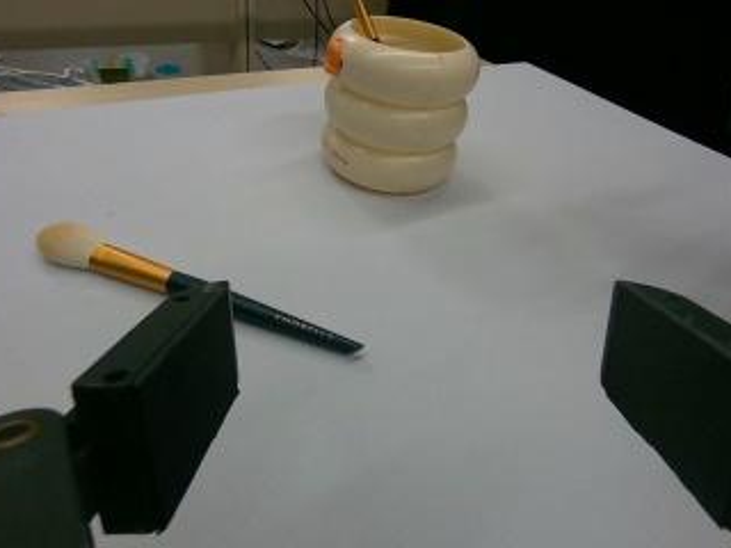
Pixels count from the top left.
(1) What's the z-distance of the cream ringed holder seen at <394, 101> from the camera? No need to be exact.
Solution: 12 inches.
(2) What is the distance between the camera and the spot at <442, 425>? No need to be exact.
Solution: 9 inches.
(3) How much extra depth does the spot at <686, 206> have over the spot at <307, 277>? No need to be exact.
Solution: 5 inches.
